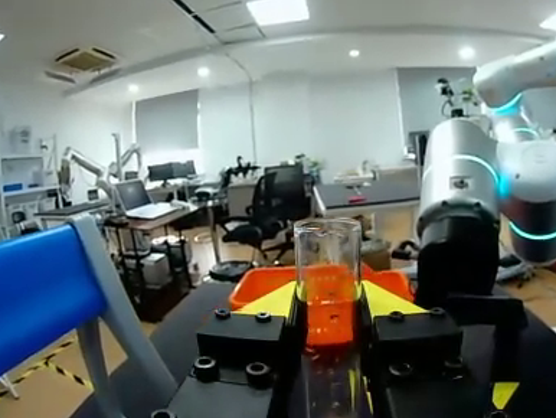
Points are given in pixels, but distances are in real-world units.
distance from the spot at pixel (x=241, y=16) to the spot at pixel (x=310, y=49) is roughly 1.29 m
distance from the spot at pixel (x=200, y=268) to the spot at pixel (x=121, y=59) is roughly 3.01 m
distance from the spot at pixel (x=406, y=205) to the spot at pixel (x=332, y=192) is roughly 0.74 m
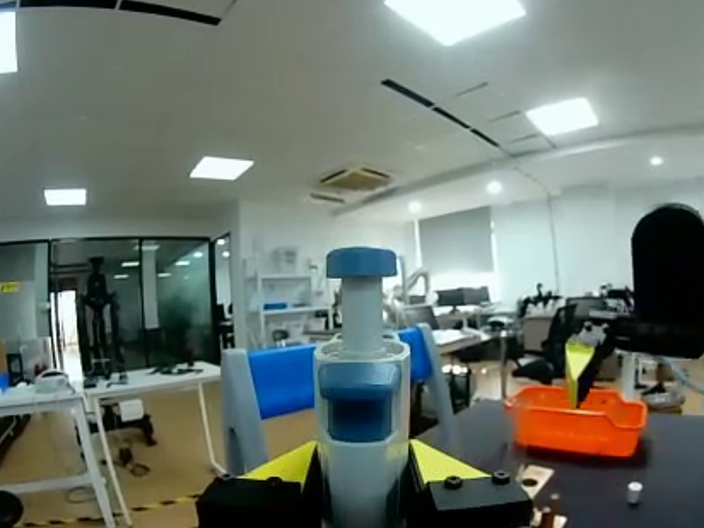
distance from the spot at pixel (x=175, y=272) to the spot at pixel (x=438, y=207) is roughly 4.42 m
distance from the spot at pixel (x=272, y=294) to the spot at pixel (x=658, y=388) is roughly 4.68 m
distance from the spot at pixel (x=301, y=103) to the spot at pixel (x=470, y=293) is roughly 4.19 m
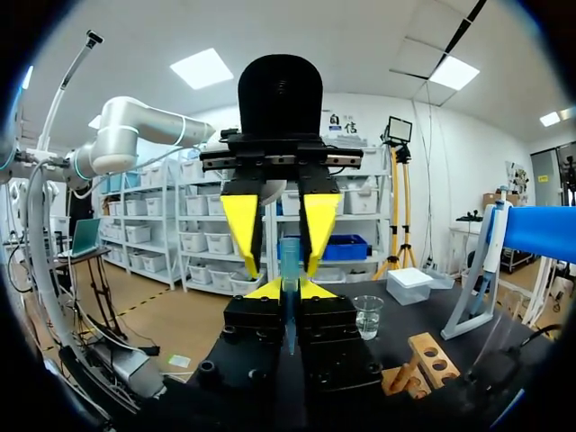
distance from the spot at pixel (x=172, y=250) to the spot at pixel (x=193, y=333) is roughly 1.42 m
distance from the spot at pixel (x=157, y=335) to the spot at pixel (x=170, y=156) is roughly 2.65 m
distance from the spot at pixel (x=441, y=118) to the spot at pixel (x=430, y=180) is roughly 1.15 m
